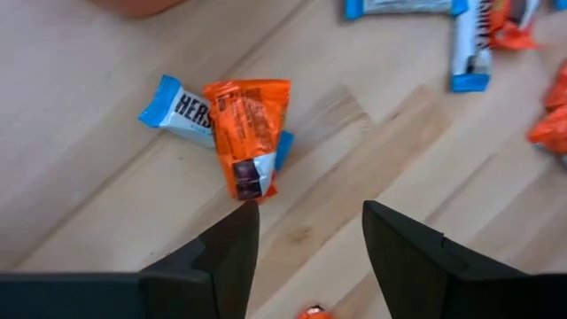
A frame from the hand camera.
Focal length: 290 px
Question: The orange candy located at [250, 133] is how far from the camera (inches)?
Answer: ~6.6 in

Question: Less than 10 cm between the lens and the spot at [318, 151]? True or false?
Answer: false

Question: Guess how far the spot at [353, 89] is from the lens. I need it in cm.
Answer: ~21.0 cm

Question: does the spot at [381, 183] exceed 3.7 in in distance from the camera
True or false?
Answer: true

